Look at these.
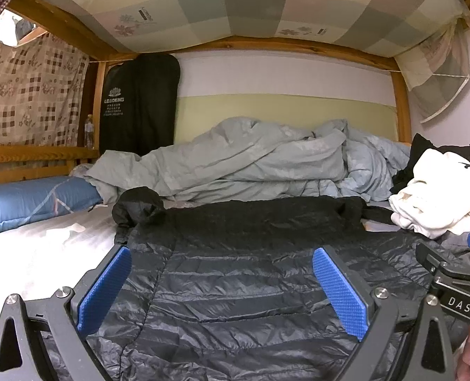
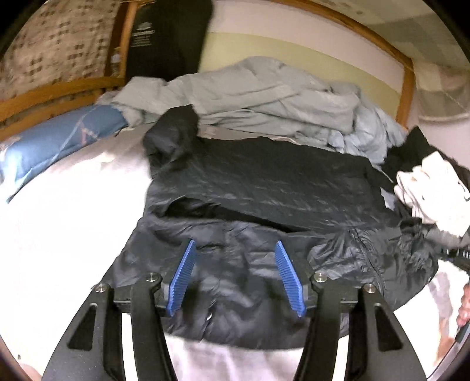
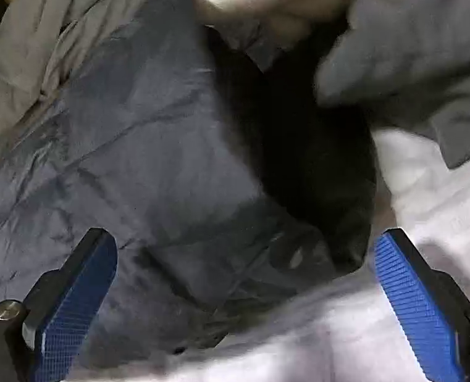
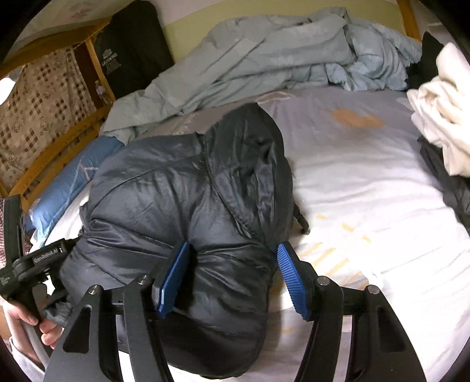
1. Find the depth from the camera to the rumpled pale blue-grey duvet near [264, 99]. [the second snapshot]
Looks like 628 mm.
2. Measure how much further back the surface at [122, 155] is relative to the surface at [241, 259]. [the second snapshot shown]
That's about 195 mm.
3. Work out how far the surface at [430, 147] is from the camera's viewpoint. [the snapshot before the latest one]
152 mm or so.
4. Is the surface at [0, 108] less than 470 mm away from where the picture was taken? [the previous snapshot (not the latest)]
No.
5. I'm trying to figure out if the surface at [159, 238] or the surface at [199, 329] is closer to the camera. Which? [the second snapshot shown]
The surface at [199, 329] is closer.
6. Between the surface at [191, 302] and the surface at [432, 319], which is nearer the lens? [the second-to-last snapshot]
I'd say the surface at [432, 319].
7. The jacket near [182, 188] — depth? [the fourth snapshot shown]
Approximately 128 mm.
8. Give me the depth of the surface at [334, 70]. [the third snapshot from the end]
It's 784 mm away.
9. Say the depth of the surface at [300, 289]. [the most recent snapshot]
The surface at [300, 289] sits about 71 mm away.
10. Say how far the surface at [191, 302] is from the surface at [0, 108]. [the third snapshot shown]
Somewhere around 938 mm.
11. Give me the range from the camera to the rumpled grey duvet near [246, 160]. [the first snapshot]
Its depth is about 800 mm.
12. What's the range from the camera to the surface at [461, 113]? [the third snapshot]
Approximately 135 mm.
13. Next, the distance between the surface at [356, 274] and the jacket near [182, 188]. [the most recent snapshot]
The distance is about 163 mm.
